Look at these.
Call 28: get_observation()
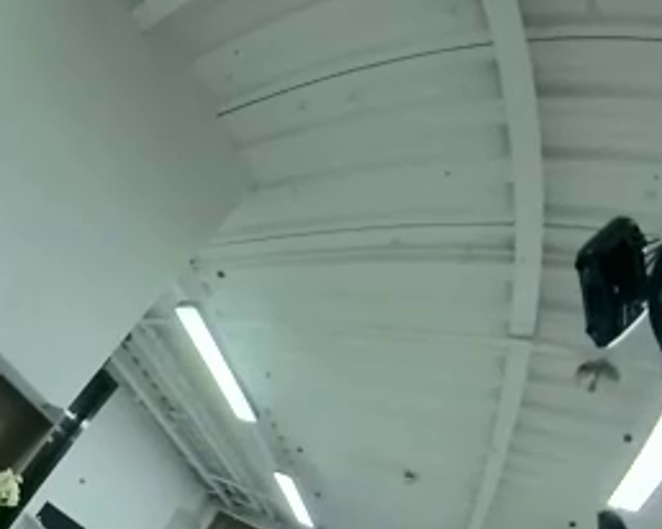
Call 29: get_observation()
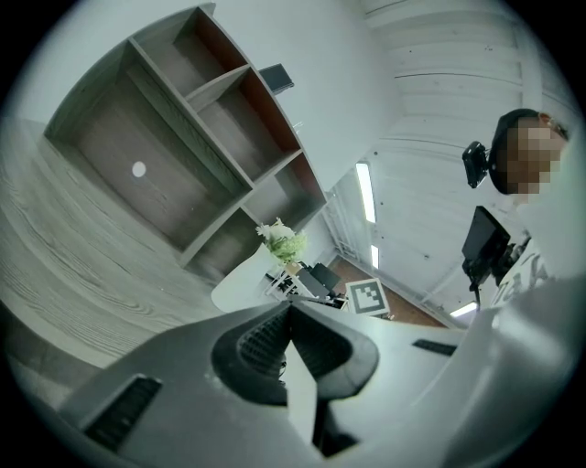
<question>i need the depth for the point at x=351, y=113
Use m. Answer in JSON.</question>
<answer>{"value_m": 0.62}</answer>
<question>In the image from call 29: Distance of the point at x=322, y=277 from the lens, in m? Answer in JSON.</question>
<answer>{"value_m": 2.55}</answer>
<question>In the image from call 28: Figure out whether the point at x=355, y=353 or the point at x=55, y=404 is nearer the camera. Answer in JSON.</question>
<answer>{"value": "point at x=55, y=404"}</answer>
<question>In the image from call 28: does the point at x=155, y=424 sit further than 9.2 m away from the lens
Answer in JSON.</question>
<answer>{"value": false}</answer>
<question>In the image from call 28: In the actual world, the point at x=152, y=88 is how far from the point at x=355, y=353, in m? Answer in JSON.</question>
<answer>{"value_m": 1.93}</answer>
